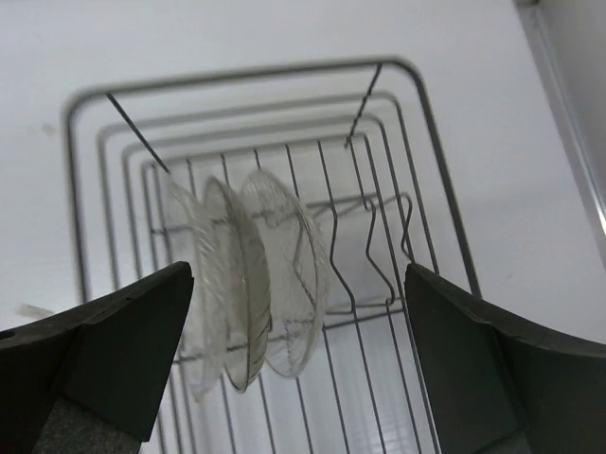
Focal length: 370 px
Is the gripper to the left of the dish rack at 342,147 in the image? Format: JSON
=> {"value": true}
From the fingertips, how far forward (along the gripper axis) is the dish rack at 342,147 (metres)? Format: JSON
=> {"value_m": 0.221}
